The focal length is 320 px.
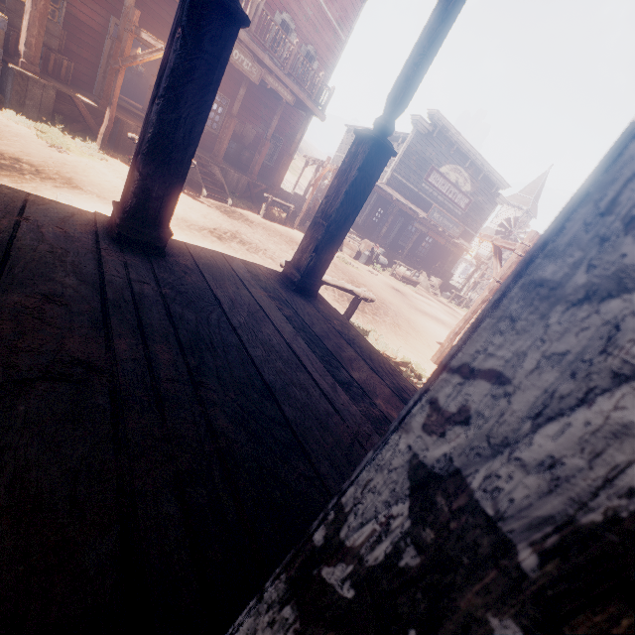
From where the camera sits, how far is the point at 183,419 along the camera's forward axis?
4.09 feet

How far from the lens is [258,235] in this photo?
968 centimetres

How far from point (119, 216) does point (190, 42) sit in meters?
1.15

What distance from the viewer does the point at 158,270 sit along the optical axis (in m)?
2.22

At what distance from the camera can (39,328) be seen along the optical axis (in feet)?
4.11

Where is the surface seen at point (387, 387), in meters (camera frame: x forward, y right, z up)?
(2.45, 0.54, -0.54)

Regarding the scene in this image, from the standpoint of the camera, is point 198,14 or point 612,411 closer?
point 612,411

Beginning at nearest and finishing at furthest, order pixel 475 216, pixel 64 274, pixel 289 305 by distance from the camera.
pixel 64 274 → pixel 289 305 → pixel 475 216

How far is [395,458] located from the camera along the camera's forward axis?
378mm

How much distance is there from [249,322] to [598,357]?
2067 mm

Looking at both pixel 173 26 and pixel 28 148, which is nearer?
pixel 173 26

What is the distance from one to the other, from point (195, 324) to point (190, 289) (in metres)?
0.46

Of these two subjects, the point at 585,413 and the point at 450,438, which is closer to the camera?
the point at 585,413

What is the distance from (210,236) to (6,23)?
6231 millimetres

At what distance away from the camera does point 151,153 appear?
207 centimetres

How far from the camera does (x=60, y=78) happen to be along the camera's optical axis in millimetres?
8836

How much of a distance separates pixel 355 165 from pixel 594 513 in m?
3.16

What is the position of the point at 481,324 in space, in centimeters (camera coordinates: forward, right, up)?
(33, 17, -1)

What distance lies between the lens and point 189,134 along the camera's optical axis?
6.94ft

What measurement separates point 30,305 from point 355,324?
568cm

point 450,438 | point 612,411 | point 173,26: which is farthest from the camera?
point 173,26

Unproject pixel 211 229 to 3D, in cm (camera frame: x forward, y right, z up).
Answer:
(761, -253, 210)

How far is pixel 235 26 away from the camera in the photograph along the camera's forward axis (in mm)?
1926
